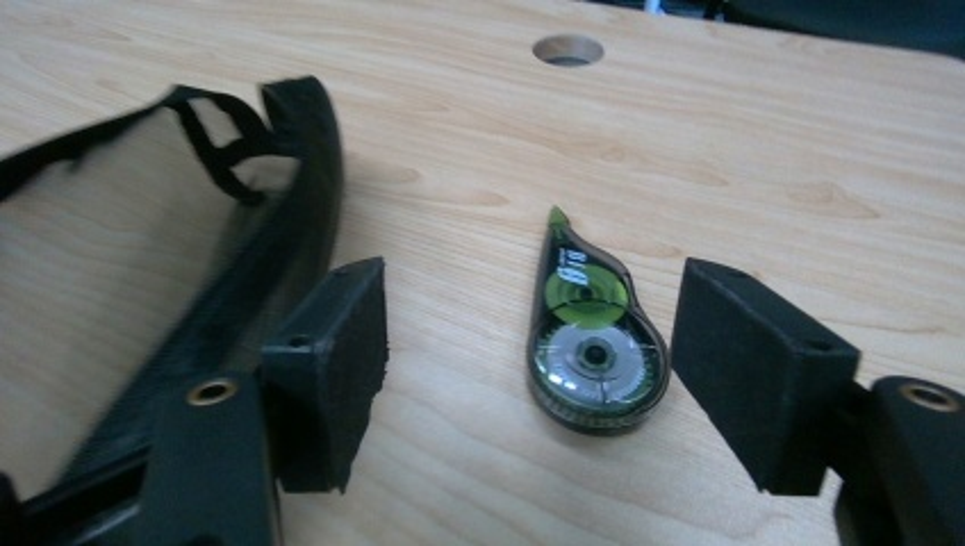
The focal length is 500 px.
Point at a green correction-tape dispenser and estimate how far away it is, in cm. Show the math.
Location: (597, 346)
Edges: (534, 315), (656, 331)
Apparent size = sqrt((656 - 534)^2 + (331 - 315)^2) = 123 px
Physical size: about 4.3 cm
Depth = focal length * physical size / apparent size = 500 * 4.3 / 123 = 17.5 cm
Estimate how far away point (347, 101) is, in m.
0.310
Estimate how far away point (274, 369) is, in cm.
6.7
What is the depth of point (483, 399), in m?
0.175
